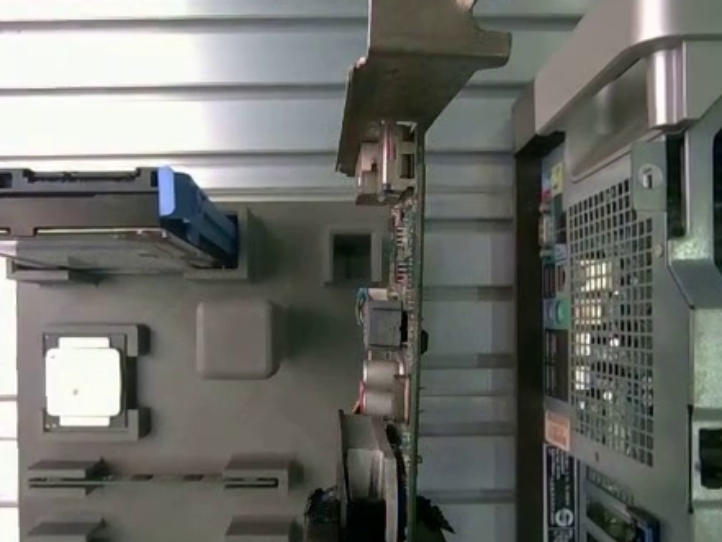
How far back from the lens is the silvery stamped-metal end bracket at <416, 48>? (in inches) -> 4.4 inches.
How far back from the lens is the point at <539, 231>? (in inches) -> 14.3 inches.
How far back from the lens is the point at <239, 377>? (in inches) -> 9.1 inches.
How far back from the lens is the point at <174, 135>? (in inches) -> 15.1 inches.
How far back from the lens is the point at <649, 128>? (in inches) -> 9.2 inches.
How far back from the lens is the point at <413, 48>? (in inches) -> 4.4 inches.
